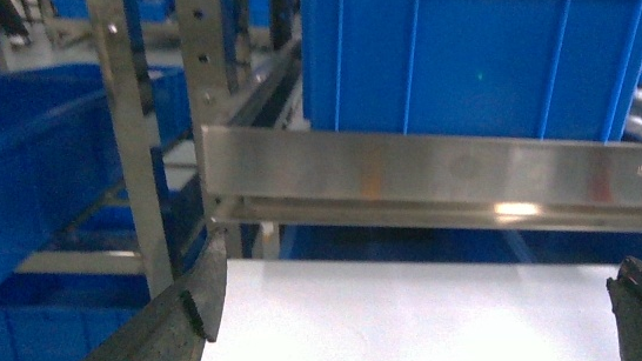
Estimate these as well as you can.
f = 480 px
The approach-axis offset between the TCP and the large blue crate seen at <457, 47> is 35.6 centimetres.
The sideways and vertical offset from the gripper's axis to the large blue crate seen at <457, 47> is 7.2 centimetres right and 5.0 centimetres down.
